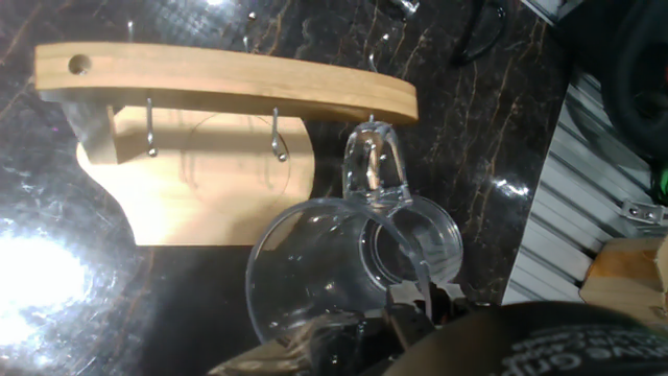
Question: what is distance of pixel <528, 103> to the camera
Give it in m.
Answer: 0.606 meters

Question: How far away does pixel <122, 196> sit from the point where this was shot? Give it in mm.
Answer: 395 millimeters

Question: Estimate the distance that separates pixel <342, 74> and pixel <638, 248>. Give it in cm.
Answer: 51.1 centimeters

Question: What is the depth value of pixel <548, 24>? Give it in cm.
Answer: 64.2 centimeters

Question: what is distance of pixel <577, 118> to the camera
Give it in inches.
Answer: 25.3 inches

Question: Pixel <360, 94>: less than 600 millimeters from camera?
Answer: yes

